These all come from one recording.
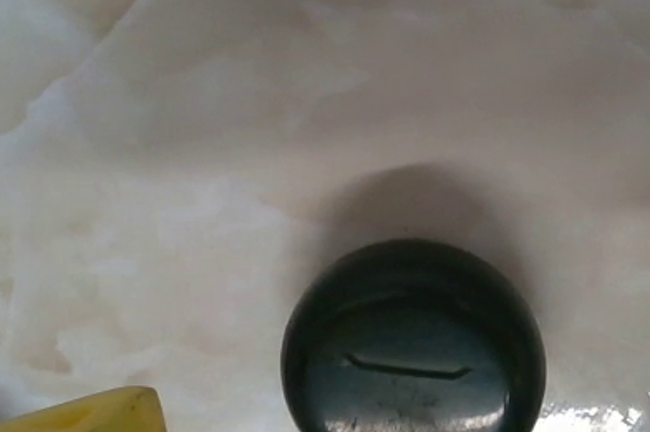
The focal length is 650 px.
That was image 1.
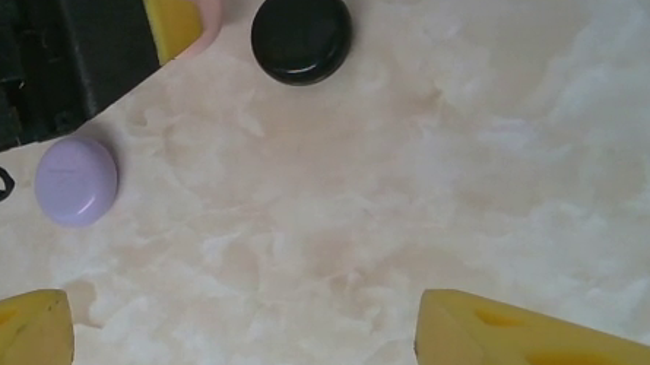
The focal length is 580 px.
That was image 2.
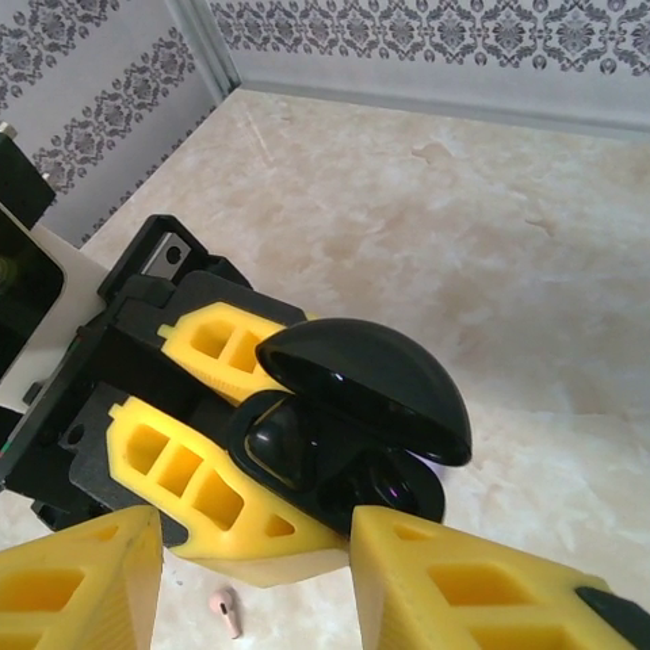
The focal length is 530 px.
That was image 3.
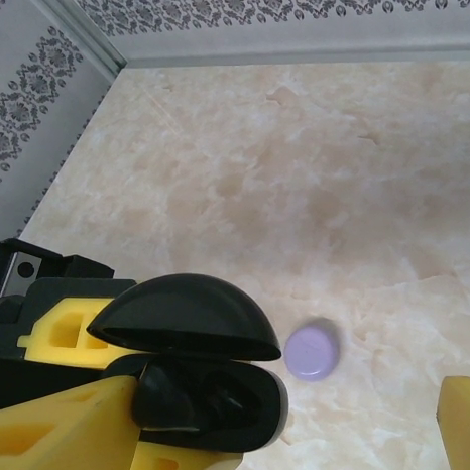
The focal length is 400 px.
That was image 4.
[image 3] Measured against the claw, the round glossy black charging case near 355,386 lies right.
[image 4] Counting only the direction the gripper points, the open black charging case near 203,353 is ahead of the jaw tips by 1 cm.
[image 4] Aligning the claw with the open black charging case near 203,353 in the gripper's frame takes 2 cm left and 0 cm up.
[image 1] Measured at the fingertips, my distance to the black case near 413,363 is 2 cm.
